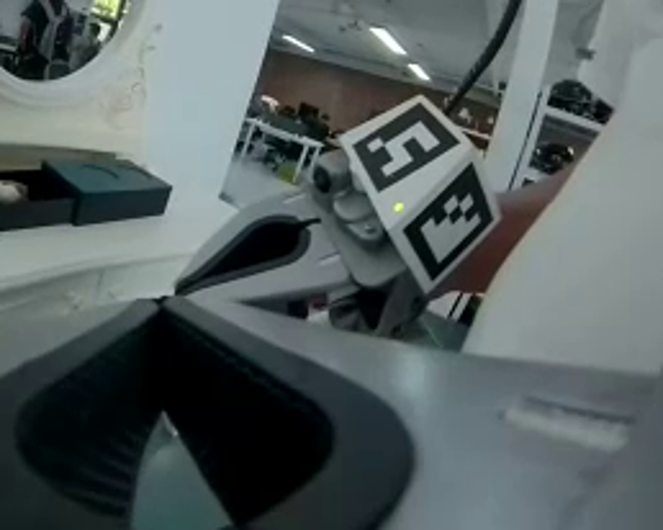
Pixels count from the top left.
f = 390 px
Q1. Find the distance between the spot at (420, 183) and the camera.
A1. 21.7 cm

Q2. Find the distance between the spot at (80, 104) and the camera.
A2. 79.1 cm

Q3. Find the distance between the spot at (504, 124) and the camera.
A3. 285.6 cm

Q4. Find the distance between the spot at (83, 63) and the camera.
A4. 78.3 cm

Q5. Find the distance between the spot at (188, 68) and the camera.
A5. 111.3 cm

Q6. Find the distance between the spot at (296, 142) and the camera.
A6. 625.0 cm

